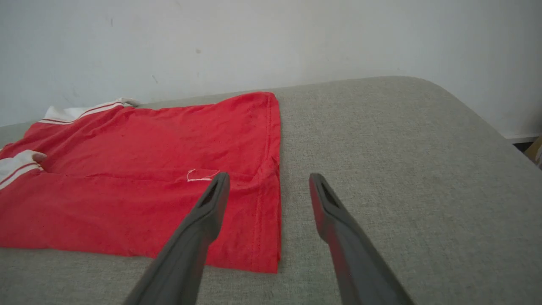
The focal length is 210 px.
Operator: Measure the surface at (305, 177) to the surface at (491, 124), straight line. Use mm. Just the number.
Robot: 711
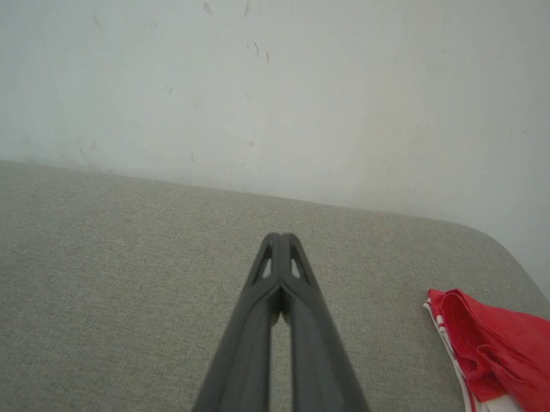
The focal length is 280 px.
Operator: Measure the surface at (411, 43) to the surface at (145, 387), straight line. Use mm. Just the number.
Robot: 524
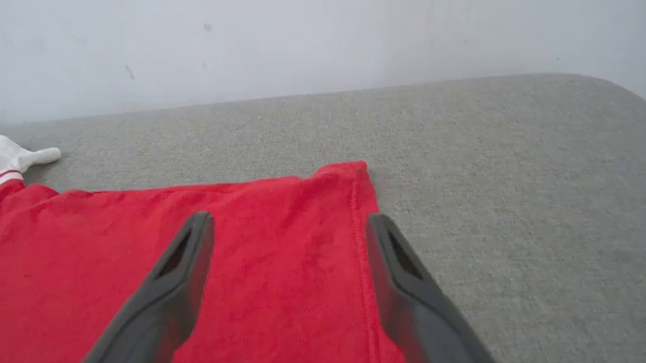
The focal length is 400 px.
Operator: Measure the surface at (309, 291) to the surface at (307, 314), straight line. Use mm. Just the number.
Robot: 13
